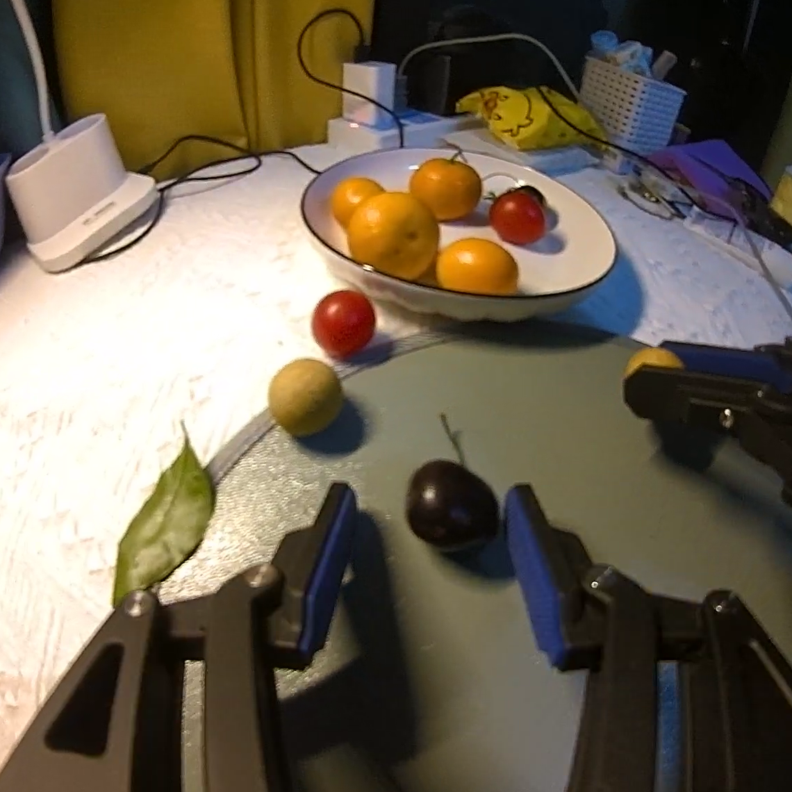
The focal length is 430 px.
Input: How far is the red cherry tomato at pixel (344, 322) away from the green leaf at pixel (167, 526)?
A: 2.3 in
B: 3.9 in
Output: B
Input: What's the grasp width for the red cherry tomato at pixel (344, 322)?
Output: 1.1 in
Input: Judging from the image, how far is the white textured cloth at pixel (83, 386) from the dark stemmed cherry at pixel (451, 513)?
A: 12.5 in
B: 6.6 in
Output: B
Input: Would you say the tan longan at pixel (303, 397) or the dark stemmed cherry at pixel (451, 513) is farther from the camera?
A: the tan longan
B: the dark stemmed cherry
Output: A
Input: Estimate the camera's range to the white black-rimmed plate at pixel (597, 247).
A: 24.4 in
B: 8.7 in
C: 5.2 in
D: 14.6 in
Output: B
